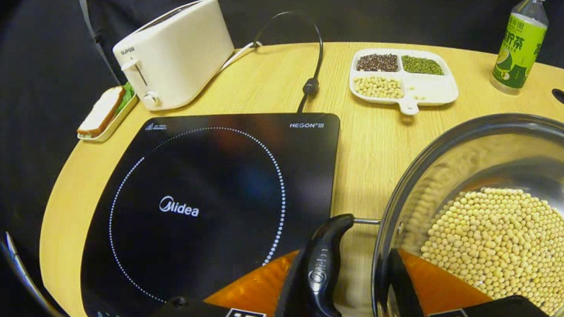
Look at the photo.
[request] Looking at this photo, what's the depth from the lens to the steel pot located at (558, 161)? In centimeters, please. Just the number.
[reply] 11.3
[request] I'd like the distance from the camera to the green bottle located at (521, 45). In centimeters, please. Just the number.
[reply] 17.6
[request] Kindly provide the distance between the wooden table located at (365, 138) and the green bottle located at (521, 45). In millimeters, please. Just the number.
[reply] 271
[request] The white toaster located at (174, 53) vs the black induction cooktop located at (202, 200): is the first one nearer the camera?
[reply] no
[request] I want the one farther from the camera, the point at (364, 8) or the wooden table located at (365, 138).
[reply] point at (364, 8)
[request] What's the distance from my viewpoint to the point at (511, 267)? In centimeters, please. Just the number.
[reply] 10.9
